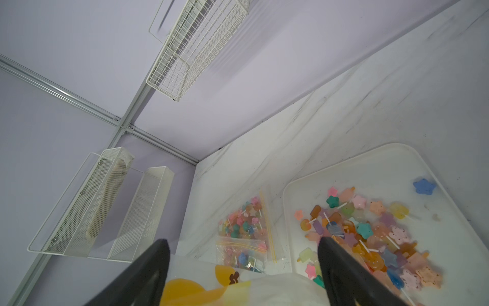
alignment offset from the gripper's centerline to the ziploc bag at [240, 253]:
left by 0.4 cm, down by 35.3 cm
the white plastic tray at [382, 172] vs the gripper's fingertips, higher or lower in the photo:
higher
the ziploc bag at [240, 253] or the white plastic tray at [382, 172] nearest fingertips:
the white plastic tray
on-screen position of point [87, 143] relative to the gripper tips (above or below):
above
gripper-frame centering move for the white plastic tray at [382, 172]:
right by 26.5 cm, down by 9.2 cm
